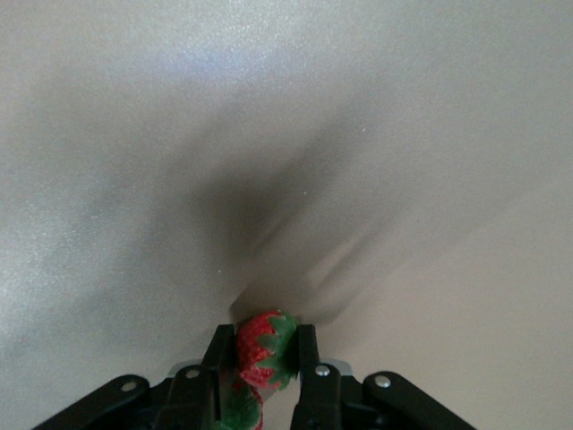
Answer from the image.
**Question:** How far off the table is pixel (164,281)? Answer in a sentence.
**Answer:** Its height is 0.0 inches.

